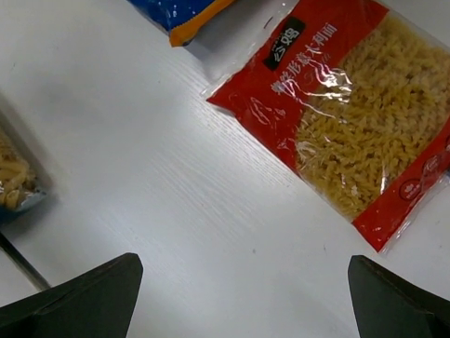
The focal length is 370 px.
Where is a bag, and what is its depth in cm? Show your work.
Pixel: (365, 108)
Opposite edges: (281, 23), (445, 170)
Size in the image = √((445 - 281)² + (170 - 23)²) = 220 px
True size ≈ 19.9 cm
Distance from the camera = focal length × true size / size in the image = 370 × 19.9 / 220 = 33.5 cm
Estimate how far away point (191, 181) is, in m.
0.393
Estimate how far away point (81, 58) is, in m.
0.423
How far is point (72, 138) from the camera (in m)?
0.425
